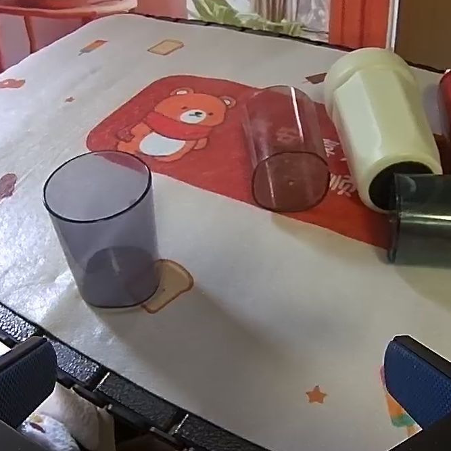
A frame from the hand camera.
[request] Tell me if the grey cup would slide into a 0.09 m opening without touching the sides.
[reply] Yes.
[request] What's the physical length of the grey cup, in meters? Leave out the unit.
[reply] 0.105
